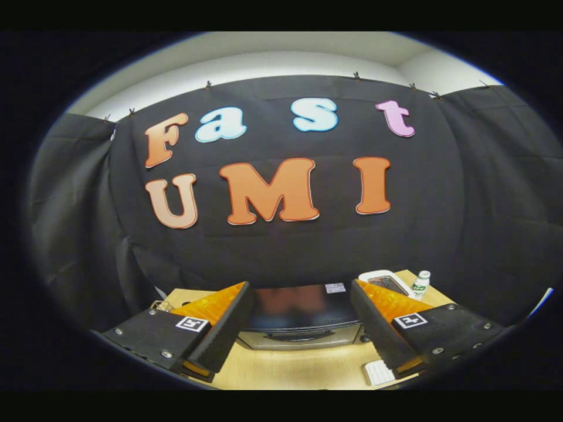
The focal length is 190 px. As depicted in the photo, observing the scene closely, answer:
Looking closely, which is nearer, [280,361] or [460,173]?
[280,361]

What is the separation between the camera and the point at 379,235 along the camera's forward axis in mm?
801

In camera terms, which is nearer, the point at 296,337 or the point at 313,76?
the point at 296,337

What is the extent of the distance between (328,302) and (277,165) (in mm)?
621

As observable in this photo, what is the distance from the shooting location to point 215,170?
807 millimetres

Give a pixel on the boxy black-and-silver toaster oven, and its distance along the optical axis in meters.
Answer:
(301, 322), 0.396 meters

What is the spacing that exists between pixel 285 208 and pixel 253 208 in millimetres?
142

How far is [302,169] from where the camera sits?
2.558 ft

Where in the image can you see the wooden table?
[301,369]

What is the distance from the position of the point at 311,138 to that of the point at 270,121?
0.648ft

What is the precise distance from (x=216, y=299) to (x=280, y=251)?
0.750 meters

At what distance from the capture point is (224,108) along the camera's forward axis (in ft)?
2.487

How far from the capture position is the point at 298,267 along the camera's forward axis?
856mm

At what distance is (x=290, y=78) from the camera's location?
28.29 inches

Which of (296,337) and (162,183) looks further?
(162,183)

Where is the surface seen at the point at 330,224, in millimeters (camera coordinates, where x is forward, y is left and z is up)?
(810, -211, -65)

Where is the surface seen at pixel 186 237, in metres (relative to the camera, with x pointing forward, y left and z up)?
(0.873, 0.477, -0.143)

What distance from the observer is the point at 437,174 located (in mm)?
727

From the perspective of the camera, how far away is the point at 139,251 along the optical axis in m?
0.907
